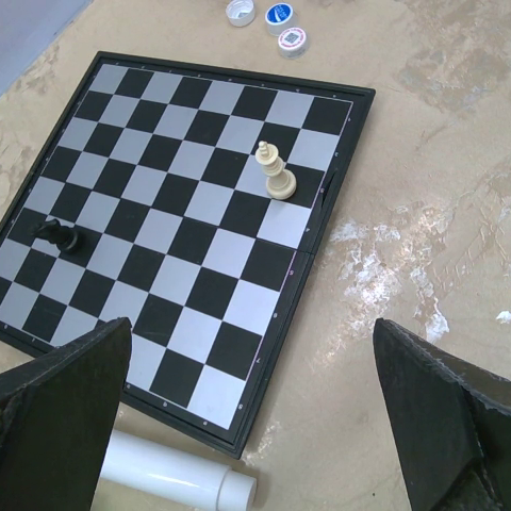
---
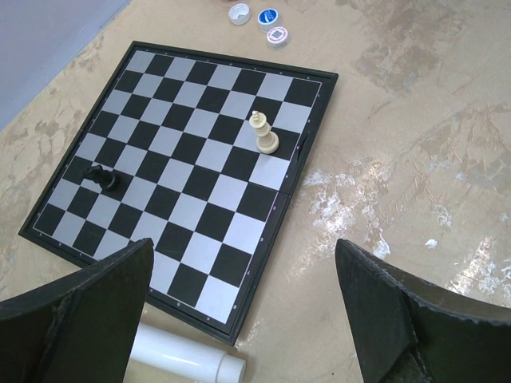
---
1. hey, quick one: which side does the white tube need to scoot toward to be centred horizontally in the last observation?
Right
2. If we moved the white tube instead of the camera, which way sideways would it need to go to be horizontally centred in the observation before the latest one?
Right
